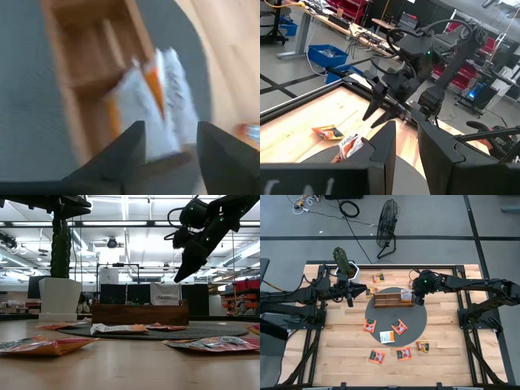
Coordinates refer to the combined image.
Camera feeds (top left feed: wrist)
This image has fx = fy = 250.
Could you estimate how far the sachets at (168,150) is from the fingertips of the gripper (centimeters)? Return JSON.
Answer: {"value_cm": 4.8}
